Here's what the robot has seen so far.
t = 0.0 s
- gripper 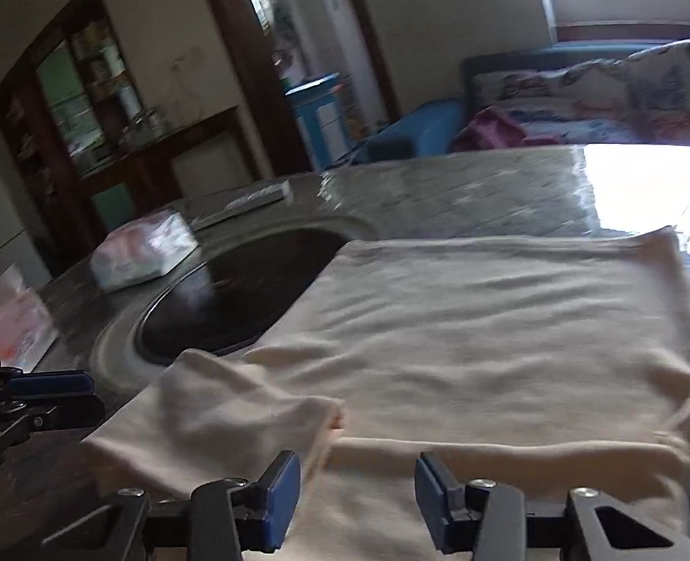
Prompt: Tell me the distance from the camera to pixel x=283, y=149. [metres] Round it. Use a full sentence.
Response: In this image, the depth of pixel x=283, y=149 is roughly 2.7 m.

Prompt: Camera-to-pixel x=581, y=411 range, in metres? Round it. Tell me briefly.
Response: The distance from the camera to pixel x=581, y=411 is 0.2 m.

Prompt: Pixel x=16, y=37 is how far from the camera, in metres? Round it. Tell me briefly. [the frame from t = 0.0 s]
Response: Measured from the camera, pixel x=16, y=37 is 2.8 m away.

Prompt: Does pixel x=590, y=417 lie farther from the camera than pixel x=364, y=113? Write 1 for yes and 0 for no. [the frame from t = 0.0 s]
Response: 0

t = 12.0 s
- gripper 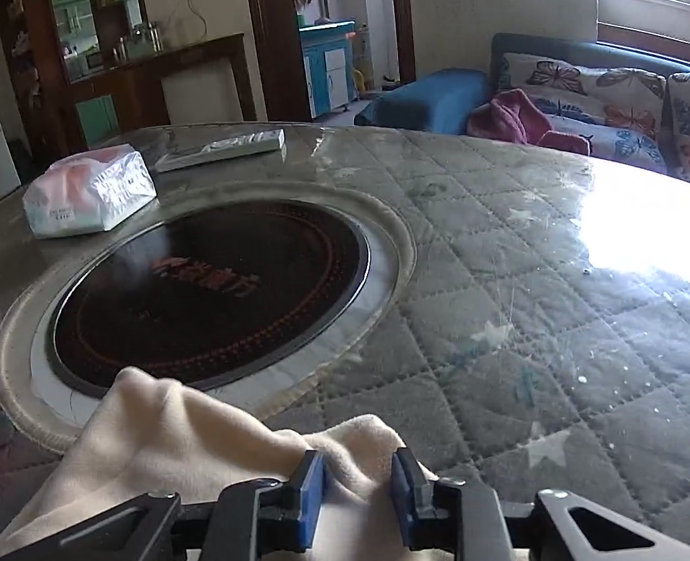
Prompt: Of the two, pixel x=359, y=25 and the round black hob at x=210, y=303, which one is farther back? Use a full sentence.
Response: Seen from the camera, of pixel x=359, y=25 and the round black hob at x=210, y=303 the further one is pixel x=359, y=25.

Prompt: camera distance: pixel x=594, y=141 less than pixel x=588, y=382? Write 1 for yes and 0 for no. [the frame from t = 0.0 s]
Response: 0

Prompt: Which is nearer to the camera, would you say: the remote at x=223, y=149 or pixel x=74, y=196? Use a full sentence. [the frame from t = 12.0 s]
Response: Comparing how far the remote at x=223, y=149 and pixel x=74, y=196 are from the camera, the nearer is pixel x=74, y=196.

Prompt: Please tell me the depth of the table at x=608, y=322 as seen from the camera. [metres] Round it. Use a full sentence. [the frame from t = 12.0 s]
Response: Along the camera's viewing axis, the table at x=608, y=322 is 0.2 m out.

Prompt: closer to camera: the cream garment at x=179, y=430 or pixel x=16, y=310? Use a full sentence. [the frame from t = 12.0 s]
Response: Of the cream garment at x=179, y=430 and pixel x=16, y=310, the lower depth value goes to the cream garment at x=179, y=430.

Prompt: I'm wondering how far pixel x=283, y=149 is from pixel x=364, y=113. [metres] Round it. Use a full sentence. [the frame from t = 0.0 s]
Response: In the real scene, pixel x=364, y=113 and pixel x=283, y=149 are separated by 2.0 m, point to point.

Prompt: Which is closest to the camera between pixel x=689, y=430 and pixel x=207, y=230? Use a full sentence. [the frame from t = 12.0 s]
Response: Between pixel x=689, y=430 and pixel x=207, y=230, the one that comes first in depth is pixel x=689, y=430.

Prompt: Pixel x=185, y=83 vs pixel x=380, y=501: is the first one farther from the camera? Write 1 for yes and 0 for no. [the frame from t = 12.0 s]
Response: 1

